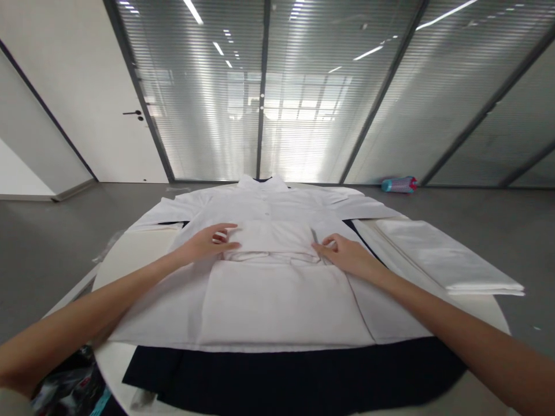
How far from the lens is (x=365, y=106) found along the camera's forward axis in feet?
11.151

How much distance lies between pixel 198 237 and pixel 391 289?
33.0 centimetres

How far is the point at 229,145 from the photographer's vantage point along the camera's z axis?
15.243ft

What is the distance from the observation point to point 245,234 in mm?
403

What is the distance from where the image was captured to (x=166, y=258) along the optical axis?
28.1cm

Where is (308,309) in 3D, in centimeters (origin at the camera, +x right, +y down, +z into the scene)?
(4.5, 20.3, 28.4)

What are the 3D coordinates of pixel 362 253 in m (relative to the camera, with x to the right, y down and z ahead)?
(0.149, 0.106, 0.346)

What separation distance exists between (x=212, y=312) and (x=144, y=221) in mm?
378

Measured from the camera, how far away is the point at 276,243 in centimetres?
40.0

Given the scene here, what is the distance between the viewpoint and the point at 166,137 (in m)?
2.739

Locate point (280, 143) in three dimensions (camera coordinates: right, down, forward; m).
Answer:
(0.049, -2.015, 4.353)

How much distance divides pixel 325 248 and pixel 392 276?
0.382ft

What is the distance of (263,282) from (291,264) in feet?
0.271

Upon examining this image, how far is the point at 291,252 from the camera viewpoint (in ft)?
1.284

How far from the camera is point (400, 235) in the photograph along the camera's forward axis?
476 mm

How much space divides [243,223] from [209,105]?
4055mm

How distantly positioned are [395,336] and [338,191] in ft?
1.691

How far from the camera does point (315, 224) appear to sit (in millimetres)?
525
